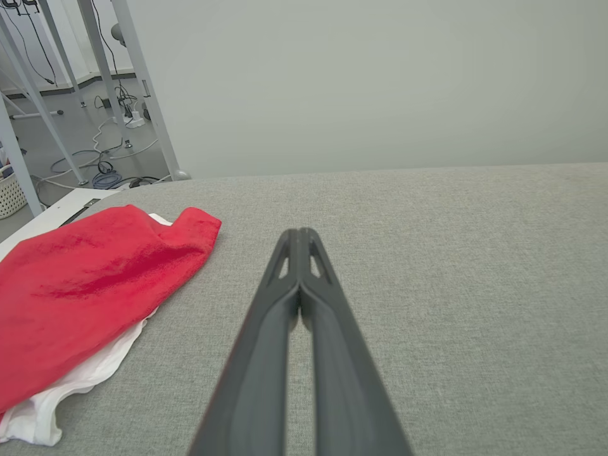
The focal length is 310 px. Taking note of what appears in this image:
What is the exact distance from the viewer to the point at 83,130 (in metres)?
1.72

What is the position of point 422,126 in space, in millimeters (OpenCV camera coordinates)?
(242, -208, 636)

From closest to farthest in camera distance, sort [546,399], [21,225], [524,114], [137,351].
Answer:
[546,399], [137,351], [524,114], [21,225]

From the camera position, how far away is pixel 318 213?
0.36 m

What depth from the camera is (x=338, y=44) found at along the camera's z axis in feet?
1.78

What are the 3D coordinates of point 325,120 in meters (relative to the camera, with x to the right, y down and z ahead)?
(0.045, -0.224, 0.634)

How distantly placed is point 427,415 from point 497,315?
0.336ft

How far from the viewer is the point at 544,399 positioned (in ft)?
0.67

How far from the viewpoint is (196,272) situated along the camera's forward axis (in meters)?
0.30

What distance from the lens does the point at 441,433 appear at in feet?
0.64

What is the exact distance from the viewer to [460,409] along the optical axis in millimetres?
204

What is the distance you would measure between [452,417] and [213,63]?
0.63 m

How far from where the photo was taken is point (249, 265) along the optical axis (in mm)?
306

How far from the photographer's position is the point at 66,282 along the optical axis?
239mm

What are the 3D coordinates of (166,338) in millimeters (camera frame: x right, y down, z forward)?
(-113, 91, 250)

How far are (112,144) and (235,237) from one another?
1577 mm

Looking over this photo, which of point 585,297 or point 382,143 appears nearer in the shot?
point 585,297

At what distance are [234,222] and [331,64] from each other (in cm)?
38.4

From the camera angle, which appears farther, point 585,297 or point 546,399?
point 585,297

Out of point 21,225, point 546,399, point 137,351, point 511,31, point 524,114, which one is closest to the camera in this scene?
point 546,399

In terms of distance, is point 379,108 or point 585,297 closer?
point 585,297

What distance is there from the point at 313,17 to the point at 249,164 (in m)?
0.32

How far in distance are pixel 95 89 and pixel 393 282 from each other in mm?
2848
